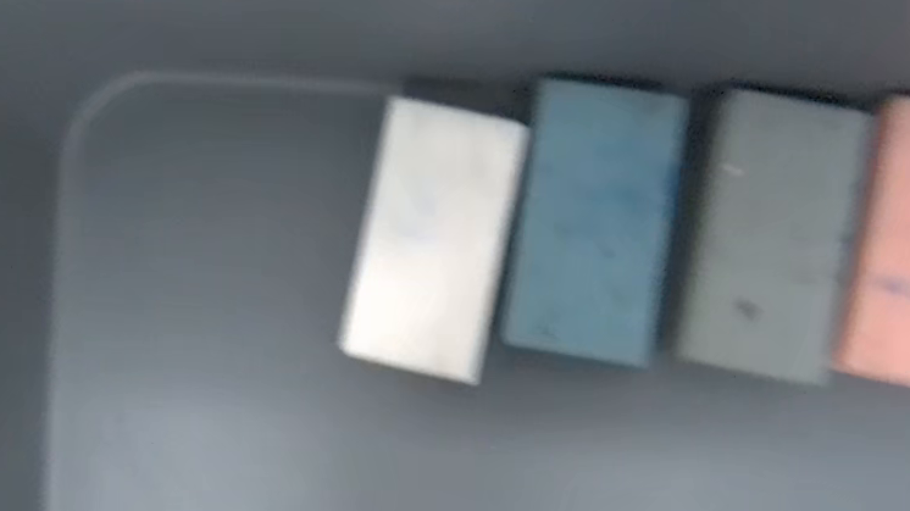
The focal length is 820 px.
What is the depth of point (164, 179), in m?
0.163
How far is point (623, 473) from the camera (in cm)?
15.6
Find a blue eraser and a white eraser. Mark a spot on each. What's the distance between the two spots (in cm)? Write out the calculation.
Blue eraser: at (605, 137), depth ~ 14.3 cm
White eraser: at (450, 157), depth ~ 14.6 cm
Gap across the image ~ 2.7 cm
Depth gap = 14.6 - 14.3 = 0.3 cm
Distance = sqrt(gap across the image**2 + depth gap**2) = sqrt(2.7**2 + 0.3**2) = 2.7 cm
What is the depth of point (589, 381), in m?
0.156
